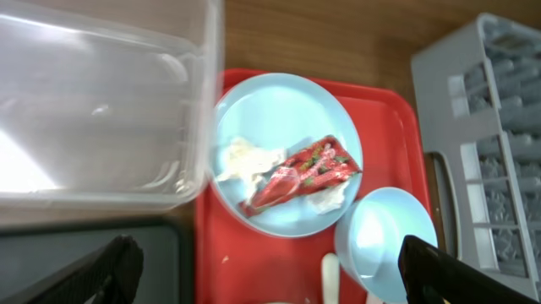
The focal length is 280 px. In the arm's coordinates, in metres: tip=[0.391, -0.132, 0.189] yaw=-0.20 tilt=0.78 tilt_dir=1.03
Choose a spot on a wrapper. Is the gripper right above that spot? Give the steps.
Wrapper: at (306, 172)
Going straight down, the gripper lands at: (207, 235)
Gap right in the image ~ 0.098 m
Gap up in the image ~ 0.067 m
Image right, in the arm's axes = (cos(yaw), sin(yaw)) = (cos(-0.20), sin(-0.20)) = (0.980, -0.199)
Image up, in the arm's axes = (-sin(yaw), cos(yaw)) = (0.199, 0.980)
Move = gap right * image right + gap up * image up = 0.098 * (0.980, -0.199) + 0.067 * (0.199, 0.980) = (0.109, 0.046) m
Target = tip + move = (0.391, -0.132) + (0.109, 0.046) = (0.500, -0.086) m
Distance to move = sqrt(0.109**2 + 0.046**2) = 0.118 m
Lined up (within 0.02 m)? 0.118 >= 0.02, so no
